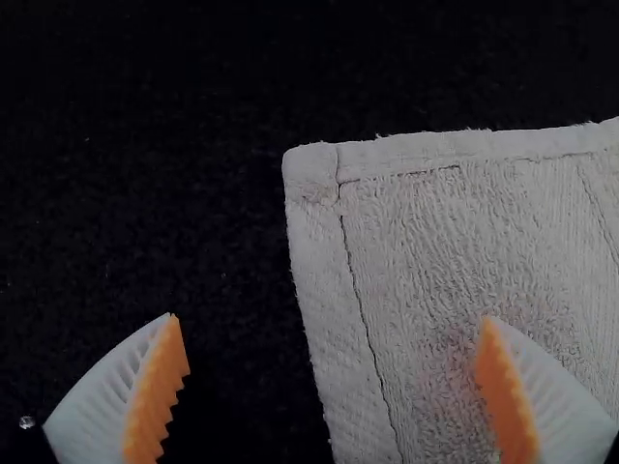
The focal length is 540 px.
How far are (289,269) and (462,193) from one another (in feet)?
0.153

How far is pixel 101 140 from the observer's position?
131 millimetres

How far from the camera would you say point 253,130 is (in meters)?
0.134

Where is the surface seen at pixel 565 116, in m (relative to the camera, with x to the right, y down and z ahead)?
(0.069, -0.038, 0.144)

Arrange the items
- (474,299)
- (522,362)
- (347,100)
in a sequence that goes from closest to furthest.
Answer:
(522,362) < (474,299) < (347,100)

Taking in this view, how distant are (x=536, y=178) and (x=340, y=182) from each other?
5.3cm

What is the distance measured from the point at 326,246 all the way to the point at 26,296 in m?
0.078

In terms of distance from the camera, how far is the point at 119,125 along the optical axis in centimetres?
13.3

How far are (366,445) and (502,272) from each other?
0.052 m

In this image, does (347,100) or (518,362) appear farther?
(347,100)

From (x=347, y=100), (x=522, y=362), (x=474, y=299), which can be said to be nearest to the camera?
(x=522, y=362)

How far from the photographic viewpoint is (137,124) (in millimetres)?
134

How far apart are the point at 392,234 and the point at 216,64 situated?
7.1 cm

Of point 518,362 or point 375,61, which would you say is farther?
point 375,61

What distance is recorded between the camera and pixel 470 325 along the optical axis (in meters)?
0.116

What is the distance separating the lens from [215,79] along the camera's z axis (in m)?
0.141

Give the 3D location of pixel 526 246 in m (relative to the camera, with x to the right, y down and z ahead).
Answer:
(0.047, 0.001, 0.125)

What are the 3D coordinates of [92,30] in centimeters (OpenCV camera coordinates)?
(-8.3, -7.2, 14.9)

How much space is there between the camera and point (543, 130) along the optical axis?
14.0 centimetres

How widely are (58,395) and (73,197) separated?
5.2 centimetres

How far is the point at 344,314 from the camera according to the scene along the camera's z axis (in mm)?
116

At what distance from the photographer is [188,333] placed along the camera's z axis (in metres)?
0.112

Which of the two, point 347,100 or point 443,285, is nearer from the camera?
point 443,285
